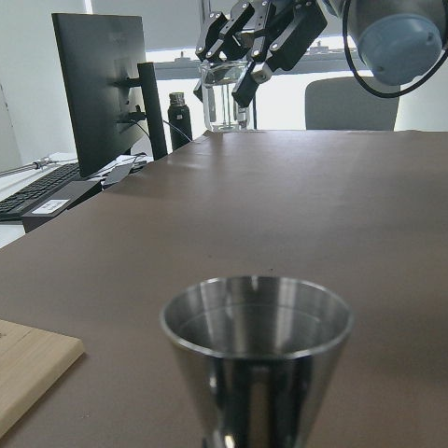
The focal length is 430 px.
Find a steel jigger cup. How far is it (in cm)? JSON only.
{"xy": [278, 364], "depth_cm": 16.2}
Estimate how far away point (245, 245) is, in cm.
64.4
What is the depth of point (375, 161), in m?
0.958
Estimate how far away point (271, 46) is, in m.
0.427
